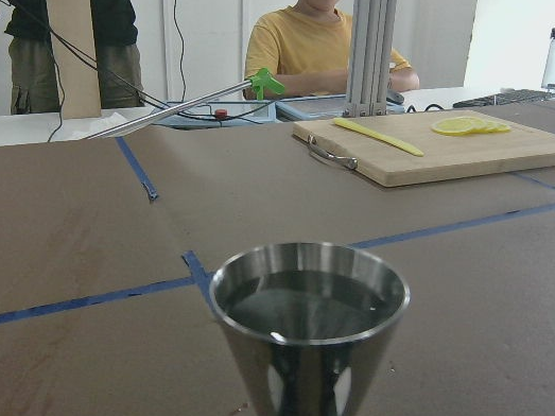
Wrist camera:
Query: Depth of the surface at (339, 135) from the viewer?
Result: Estimated at 0.646 m.
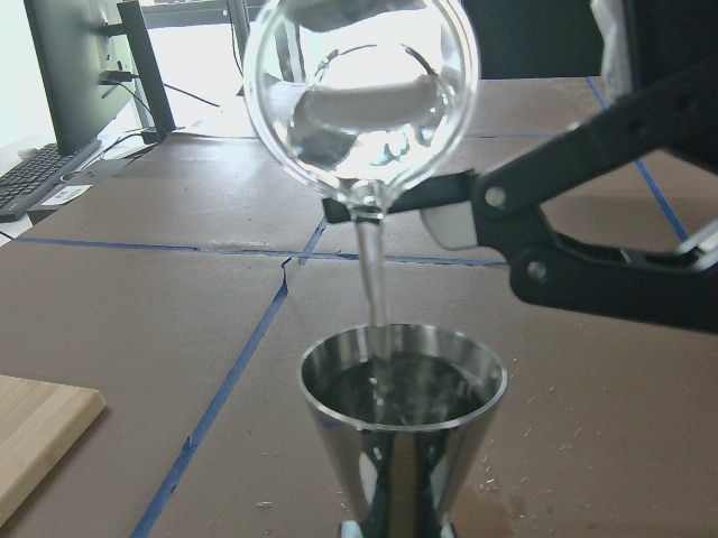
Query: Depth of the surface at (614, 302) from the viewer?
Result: Estimated at 0.145 m.
